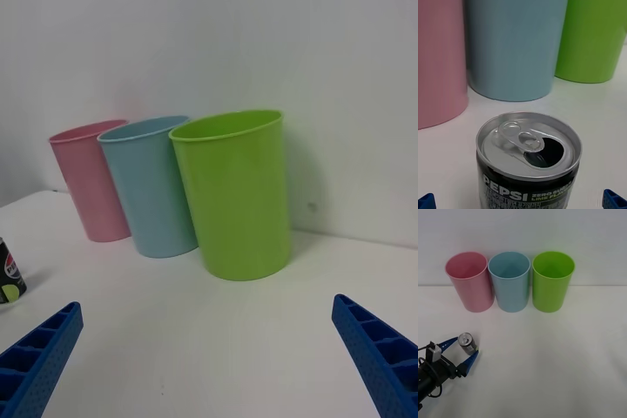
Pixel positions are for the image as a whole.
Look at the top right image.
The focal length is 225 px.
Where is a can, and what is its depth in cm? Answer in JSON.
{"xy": [527, 202], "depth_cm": 10.1}
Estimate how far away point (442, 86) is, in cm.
27.1
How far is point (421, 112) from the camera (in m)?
0.271
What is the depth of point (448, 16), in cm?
24.0
